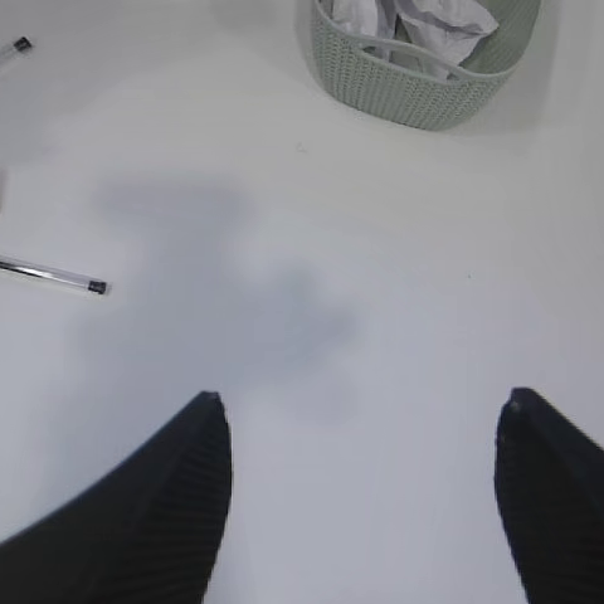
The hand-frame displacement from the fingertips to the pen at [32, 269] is 8.1 inches left, 3.4 inches down and 10.6 inches forward.
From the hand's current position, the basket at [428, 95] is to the right.
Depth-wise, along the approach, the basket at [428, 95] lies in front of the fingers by 13.3 inches.
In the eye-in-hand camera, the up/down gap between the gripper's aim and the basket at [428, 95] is 0.5 inches up.
